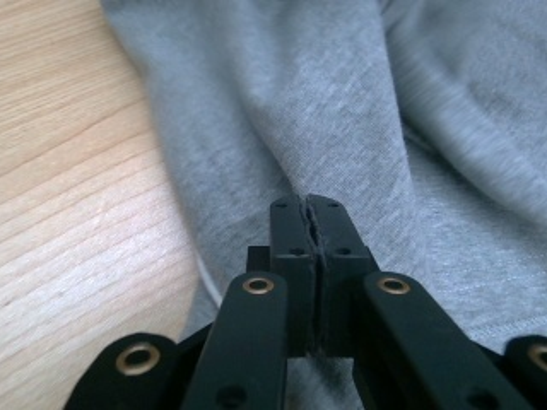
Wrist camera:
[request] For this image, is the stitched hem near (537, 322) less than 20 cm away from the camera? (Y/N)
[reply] Y.
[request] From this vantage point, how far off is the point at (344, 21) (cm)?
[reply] Approximately 14.2 cm.
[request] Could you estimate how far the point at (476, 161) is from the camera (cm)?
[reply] Approximately 13.8 cm.
